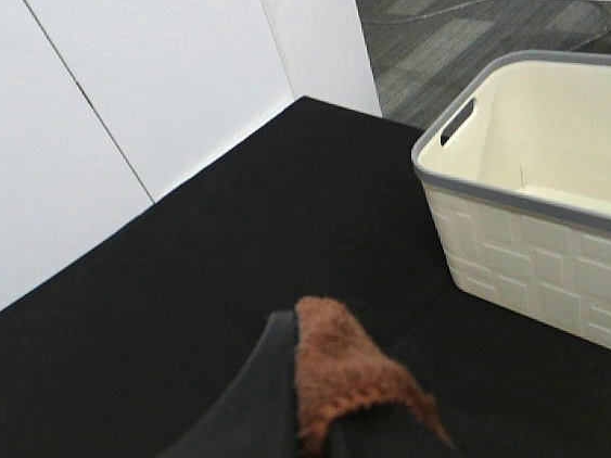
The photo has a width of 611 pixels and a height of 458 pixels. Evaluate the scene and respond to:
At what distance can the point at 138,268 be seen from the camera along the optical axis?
2.458 ft

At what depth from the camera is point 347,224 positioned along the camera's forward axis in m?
0.684

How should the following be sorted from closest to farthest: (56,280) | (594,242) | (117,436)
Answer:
(594,242), (117,436), (56,280)

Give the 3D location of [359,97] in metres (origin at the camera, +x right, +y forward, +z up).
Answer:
(0.109, 1.072, 0.266)

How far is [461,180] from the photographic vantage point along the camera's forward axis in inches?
17.61

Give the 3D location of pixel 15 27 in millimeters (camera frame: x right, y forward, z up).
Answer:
(-334, 612, 232)

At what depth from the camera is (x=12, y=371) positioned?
67.7 cm

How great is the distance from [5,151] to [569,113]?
25.61 inches

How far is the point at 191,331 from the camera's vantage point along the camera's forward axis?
63.4 centimetres

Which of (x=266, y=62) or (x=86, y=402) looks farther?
(x=266, y=62)

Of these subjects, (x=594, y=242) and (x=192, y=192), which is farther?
(x=192, y=192)

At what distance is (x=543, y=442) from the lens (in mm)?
440

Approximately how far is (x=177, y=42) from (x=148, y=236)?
283 millimetres

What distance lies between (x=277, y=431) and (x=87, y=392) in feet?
2.019

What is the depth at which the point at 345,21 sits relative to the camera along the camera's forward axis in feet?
3.176

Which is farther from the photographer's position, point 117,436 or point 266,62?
point 266,62

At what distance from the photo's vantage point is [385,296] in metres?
0.585

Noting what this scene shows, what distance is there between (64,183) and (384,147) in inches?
17.75

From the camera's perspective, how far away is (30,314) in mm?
749

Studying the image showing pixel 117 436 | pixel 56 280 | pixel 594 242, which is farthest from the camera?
pixel 56 280

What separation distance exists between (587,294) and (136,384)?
46.2 cm

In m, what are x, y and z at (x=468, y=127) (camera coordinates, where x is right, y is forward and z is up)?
(0.162, 0.532, 0.101)

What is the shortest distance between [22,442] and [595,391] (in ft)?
1.882
